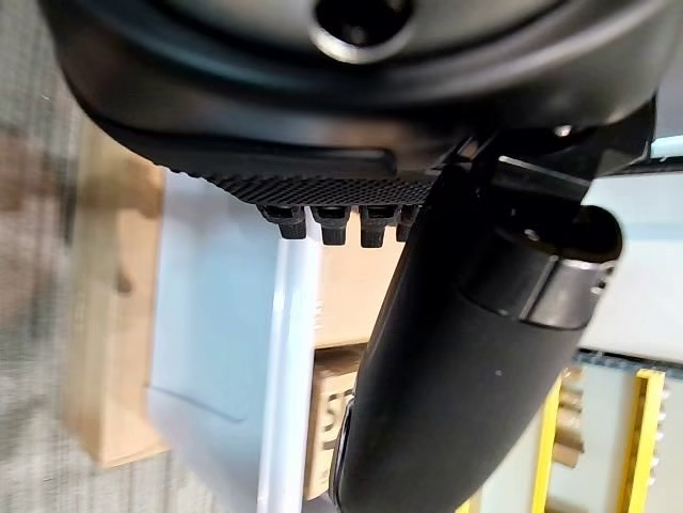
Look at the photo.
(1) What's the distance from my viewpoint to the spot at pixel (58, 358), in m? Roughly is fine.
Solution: The spot at pixel (58, 358) sits about 0.45 m away.
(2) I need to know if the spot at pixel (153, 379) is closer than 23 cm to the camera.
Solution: no
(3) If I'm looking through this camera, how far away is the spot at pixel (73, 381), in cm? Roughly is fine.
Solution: Estimated at 42 cm.
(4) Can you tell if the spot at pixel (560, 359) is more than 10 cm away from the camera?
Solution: no
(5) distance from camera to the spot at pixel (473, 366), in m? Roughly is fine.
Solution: Approximately 0.07 m.
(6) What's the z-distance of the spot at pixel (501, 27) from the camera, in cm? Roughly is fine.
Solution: That's 4 cm.
